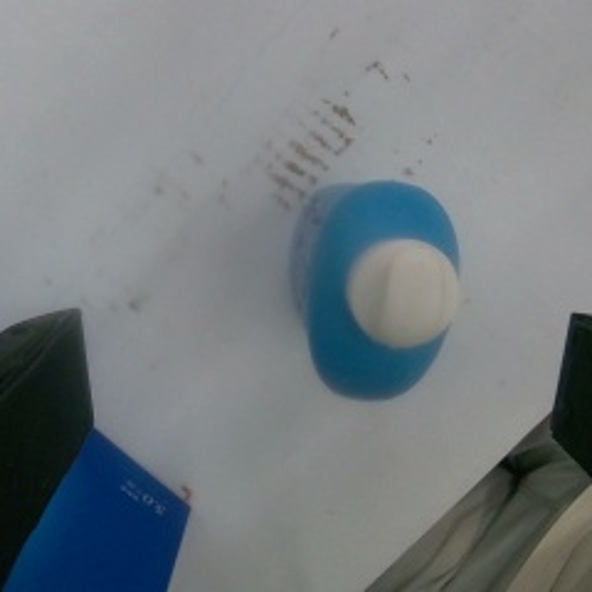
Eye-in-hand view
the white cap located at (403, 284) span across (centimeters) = 3.2
